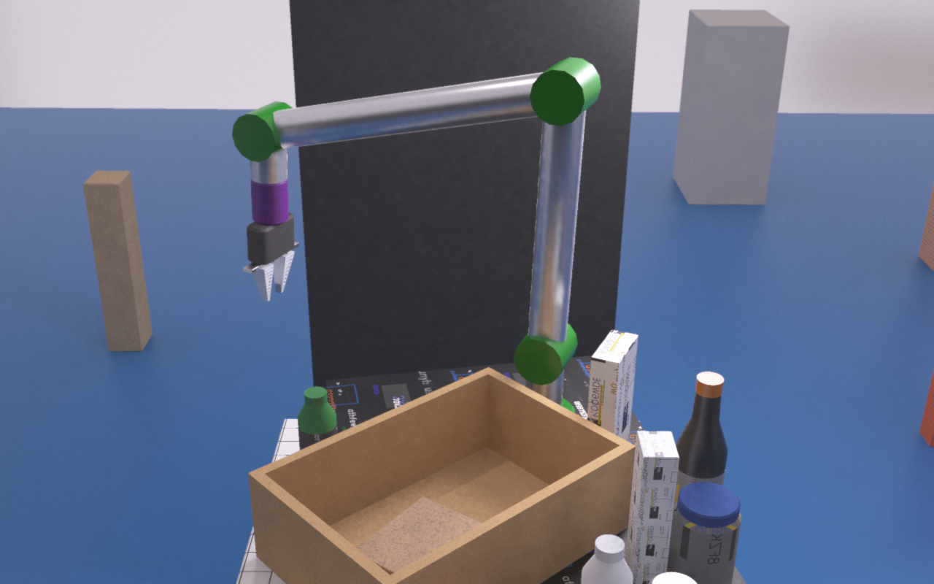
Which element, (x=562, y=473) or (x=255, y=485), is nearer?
(x=255, y=485)

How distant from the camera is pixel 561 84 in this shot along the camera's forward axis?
4.095ft

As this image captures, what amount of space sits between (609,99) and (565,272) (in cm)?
42.6

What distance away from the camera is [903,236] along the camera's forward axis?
4.075 metres

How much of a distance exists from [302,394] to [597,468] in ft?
6.042

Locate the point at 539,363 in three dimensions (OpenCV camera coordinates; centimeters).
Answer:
(10.0, 9.9, 141.5)

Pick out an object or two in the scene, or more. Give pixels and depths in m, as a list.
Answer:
- jar (705, 533): 1.107 m

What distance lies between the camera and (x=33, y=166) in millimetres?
4794

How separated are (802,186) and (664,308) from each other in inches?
59.75

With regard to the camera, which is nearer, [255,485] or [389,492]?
[255,485]

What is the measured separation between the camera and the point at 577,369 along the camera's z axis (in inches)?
65.46

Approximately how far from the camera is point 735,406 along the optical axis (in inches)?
114.06

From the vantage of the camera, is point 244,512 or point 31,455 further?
point 31,455

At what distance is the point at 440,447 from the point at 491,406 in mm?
93

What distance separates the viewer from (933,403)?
2.693 metres

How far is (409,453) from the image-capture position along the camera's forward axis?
134.7 cm

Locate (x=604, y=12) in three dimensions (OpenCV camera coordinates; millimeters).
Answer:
(215, -436, 1614)

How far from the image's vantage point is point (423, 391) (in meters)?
1.596
